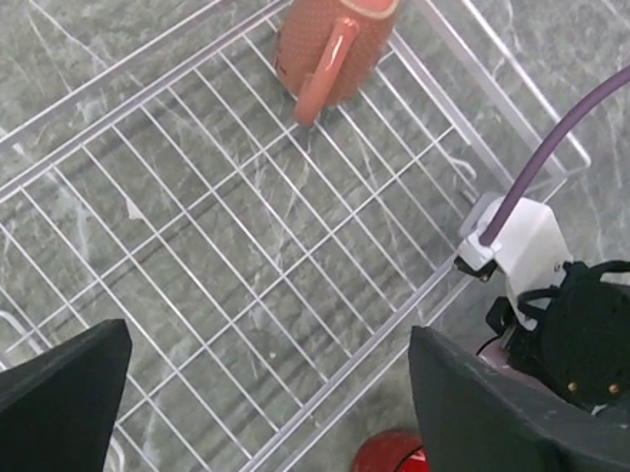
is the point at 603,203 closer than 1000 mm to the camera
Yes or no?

yes

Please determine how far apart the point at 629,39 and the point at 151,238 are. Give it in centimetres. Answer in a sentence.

The actual distance between the point at 629,39 and the point at 151,238 is close to 57.7 cm.

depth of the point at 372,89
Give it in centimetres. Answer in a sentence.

The point at 372,89 has a depth from the camera of 54.1 cm.

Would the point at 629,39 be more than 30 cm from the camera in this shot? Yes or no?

yes

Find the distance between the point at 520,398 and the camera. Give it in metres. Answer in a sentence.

The point at 520,398 sits 0.095 m from the camera.

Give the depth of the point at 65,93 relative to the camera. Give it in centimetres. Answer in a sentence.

The camera is separated from the point at 65,93 by 45.3 cm.

